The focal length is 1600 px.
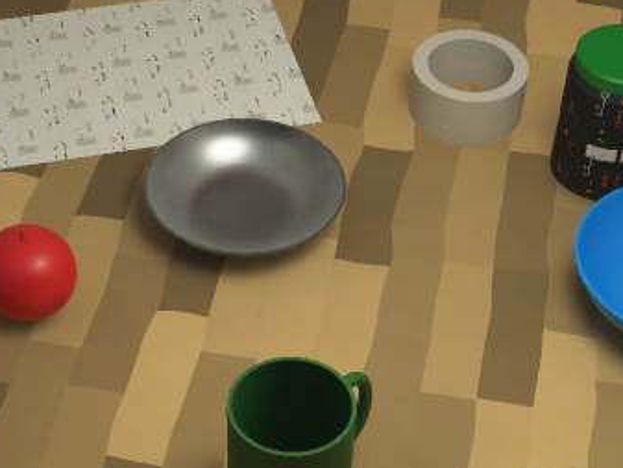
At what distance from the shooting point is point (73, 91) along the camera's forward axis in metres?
1.45

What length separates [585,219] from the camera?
1.28m

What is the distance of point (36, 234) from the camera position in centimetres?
121.9

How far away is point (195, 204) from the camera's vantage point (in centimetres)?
134.5

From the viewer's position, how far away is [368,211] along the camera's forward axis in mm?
1353

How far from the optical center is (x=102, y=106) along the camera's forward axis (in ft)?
4.72

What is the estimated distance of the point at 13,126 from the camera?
1415mm

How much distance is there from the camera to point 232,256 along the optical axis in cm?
126.8
